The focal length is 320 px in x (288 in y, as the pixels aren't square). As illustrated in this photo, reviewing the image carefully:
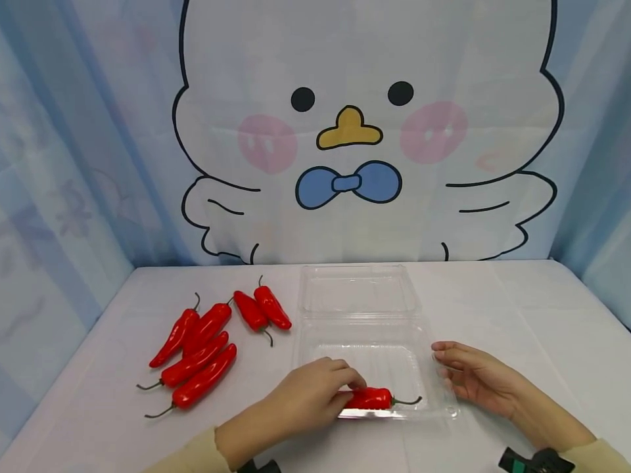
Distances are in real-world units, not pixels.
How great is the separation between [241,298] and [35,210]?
37.2 cm

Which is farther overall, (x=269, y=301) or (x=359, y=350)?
(x=269, y=301)

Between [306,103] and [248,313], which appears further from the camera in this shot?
[248,313]

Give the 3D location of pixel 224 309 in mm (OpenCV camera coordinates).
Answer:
(-180, 158, 620)

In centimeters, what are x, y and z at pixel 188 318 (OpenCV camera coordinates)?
(-24.0, 17.2, 59.1)

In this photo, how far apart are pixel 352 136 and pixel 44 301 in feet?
1.98

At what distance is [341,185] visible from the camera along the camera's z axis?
0.66 metres

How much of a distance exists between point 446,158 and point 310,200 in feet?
0.90

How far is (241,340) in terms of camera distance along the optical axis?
586 millimetres

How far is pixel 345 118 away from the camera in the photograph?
58.0 centimetres

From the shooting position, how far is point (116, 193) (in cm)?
69.4

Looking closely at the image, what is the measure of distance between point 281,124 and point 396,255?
1.349ft

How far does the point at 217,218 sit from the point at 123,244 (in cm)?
22.5

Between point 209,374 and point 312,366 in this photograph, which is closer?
point 312,366

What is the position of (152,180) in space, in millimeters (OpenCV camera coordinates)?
(-317, -120, 609)

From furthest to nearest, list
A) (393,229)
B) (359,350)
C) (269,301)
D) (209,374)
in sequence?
(393,229)
(269,301)
(359,350)
(209,374)

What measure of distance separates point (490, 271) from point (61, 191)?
2.780 feet

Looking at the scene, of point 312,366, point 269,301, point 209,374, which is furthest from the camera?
point 269,301

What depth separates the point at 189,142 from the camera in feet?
2.03

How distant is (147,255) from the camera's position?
785 millimetres

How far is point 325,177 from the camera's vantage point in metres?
0.64

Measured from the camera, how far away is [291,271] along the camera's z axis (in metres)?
0.70

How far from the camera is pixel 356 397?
0.44 meters
